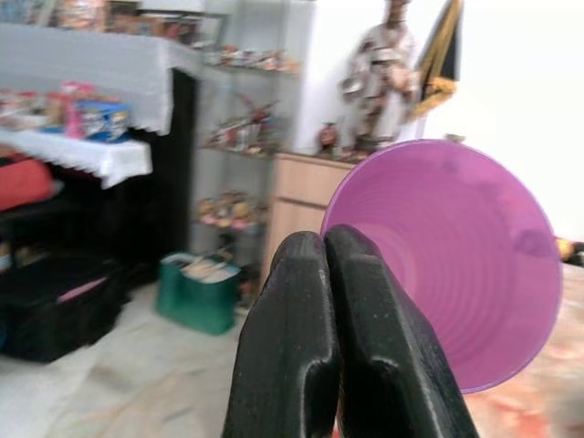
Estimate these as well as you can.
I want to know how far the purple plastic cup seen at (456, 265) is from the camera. approx. 14.8cm
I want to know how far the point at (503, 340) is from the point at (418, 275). approx. 4.4cm
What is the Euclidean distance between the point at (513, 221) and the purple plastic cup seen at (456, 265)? approx. 2.8cm
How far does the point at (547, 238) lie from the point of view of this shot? approx. 12.1cm
